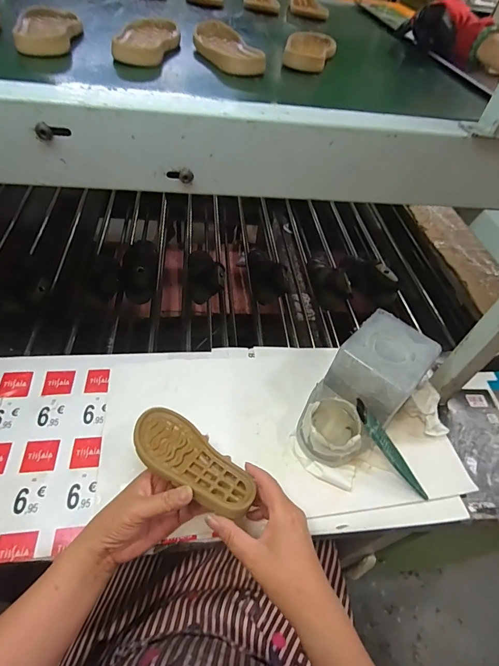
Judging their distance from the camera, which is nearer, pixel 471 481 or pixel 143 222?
pixel 471 481

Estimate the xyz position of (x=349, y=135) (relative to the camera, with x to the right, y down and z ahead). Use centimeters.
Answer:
(10.0, -19.7, 36.2)

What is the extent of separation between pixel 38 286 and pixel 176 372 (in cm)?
32.2

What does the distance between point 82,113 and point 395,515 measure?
1.781 feet

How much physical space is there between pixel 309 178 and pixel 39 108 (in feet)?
0.847

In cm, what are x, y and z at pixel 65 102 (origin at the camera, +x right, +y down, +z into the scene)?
(-15.8, -19.7, 31.1)

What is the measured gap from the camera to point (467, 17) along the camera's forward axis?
1.843 feet

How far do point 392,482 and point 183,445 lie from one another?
0.274 meters

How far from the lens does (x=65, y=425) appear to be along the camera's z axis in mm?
479

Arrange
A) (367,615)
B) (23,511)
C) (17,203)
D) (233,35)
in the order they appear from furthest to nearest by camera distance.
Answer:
(367,615), (17,203), (233,35), (23,511)

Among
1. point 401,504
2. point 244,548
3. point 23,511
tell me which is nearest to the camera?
point 244,548

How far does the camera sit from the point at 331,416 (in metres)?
0.511

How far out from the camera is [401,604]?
1042 mm

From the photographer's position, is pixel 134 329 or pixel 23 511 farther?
pixel 134 329

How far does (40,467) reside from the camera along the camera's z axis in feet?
1.447

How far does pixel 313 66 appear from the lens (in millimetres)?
485

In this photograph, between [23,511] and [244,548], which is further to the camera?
[23,511]

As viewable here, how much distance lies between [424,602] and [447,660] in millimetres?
132

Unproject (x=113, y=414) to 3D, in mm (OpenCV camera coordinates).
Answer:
(-184, 109, 490)

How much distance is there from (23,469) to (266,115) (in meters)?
0.478

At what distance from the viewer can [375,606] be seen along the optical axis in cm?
102.7

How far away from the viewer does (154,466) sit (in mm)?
385

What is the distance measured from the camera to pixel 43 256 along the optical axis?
2.488 feet
